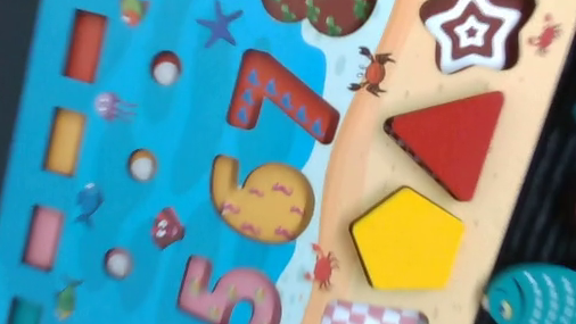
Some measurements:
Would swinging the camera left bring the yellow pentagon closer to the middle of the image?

no

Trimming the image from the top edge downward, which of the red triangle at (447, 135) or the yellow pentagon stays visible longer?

the yellow pentagon

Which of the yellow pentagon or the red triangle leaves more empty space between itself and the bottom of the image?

the red triangle

